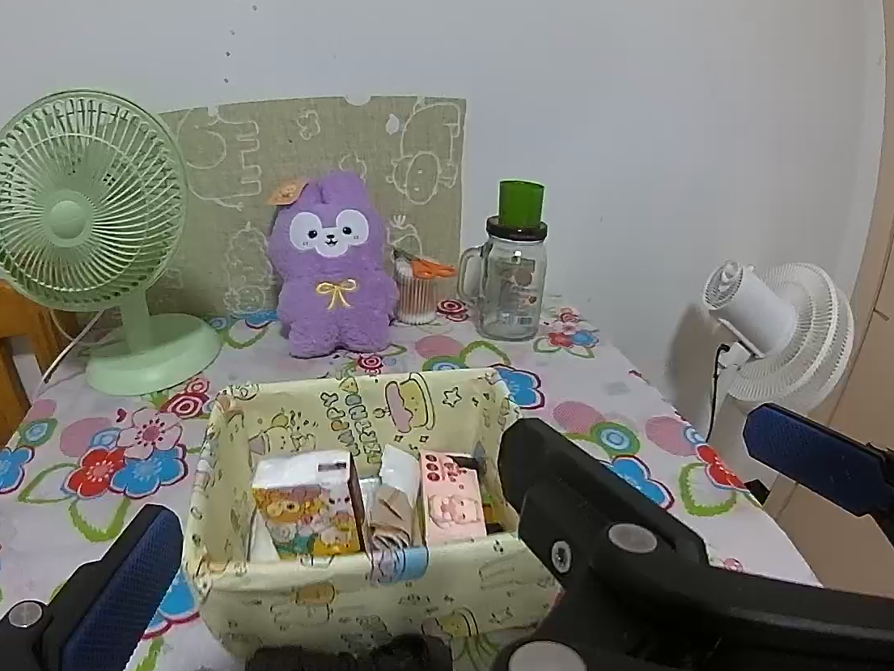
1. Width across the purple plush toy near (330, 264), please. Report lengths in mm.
Somewhere near 129 mm.
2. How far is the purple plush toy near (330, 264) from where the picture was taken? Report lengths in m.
I'd say 0.547 m.
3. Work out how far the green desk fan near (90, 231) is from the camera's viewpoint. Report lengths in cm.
Roughly 37.2 cm from the viewpoint.
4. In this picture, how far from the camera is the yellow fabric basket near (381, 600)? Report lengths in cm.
It's roughly 22.8 cm from the lens.
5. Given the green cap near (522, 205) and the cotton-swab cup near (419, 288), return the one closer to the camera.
The green cap is closer.
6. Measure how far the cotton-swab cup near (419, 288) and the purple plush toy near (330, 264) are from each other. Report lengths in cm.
Approximately 12.6 cm.
